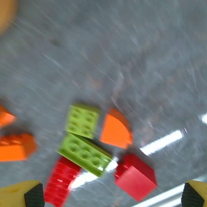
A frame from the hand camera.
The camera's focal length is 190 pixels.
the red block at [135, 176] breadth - 51 mm
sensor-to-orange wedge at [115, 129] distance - 203 mm
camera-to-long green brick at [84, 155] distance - 239 mm
